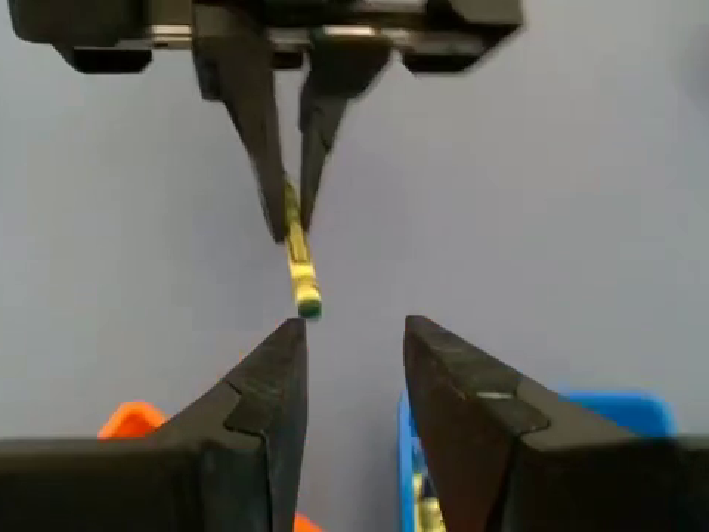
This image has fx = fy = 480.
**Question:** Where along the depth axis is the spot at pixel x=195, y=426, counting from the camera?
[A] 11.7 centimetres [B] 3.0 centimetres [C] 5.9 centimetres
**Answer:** [C] 5.9 centimetres

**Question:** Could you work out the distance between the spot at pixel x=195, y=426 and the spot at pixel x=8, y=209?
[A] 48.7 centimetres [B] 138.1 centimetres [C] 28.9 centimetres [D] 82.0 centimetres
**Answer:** [C] 28.9 centimetres

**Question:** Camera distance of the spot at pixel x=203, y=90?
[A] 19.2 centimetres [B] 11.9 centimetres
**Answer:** [A] 19.2 centimetres

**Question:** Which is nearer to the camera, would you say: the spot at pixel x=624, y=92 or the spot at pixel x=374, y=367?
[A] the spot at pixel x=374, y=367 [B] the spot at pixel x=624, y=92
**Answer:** [A] the spot at pixel x=374, y=367

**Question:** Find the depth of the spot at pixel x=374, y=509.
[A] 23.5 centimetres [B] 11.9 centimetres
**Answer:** [A] 23.5 centimetres

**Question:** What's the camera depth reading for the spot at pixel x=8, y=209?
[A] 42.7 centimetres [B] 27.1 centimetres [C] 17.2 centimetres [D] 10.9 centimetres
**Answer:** [B] 27.1 centimetres

